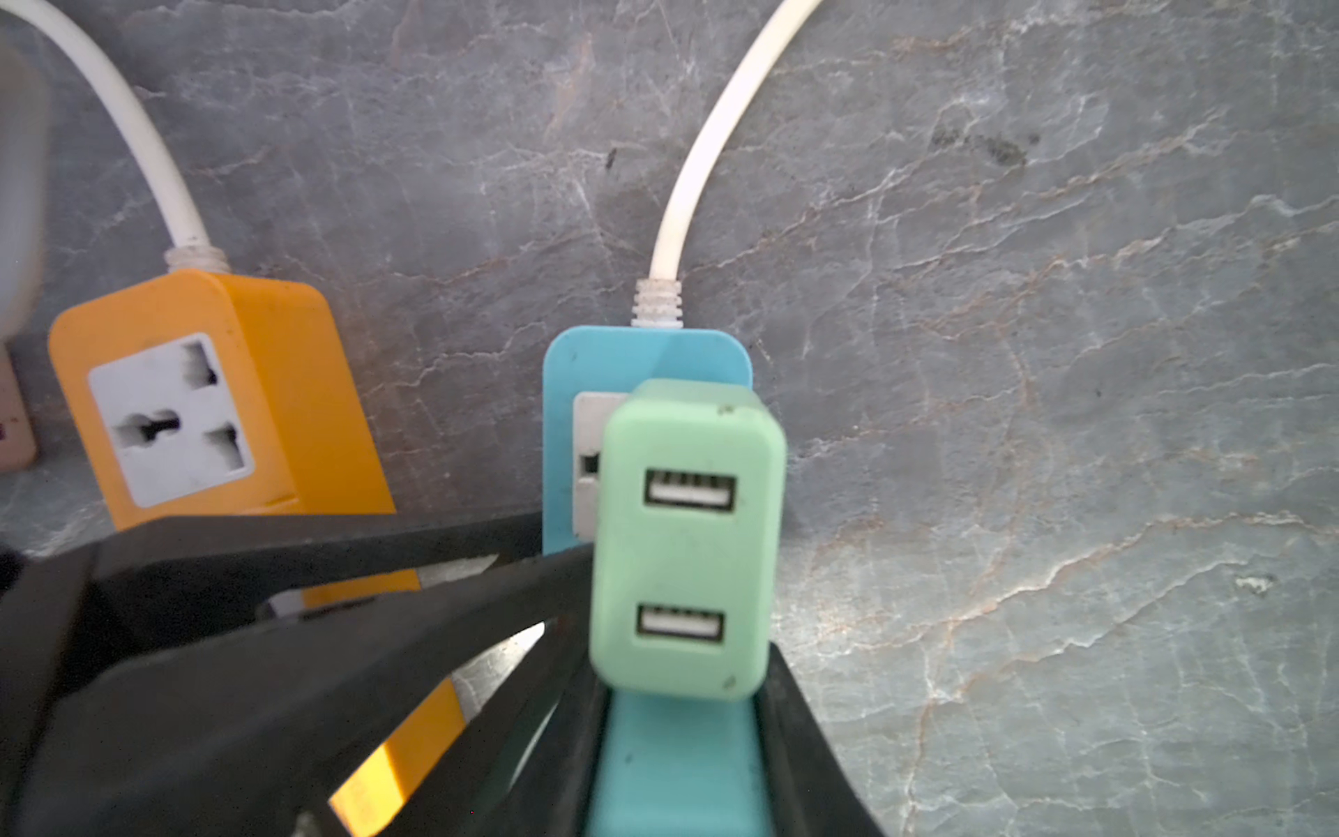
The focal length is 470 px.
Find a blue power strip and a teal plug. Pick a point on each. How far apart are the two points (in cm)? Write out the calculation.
Blue power strip: pixel (681, 759), depth: about 6.8 cm
Teal plug: pixel (694, 440), depth: about 6.2 cm
Difference in the image plane: about 4.4 cm
Depth difference = 6.8 - 6.2 = 0.6 cm
Total distance = sqrt(difference in the image plane^2 + depth difference^2) = sqrt(4.4^2 + 0.6^2) = 4.4 cm
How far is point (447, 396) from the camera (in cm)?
14.2
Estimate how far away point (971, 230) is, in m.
0.131
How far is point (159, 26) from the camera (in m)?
0.135
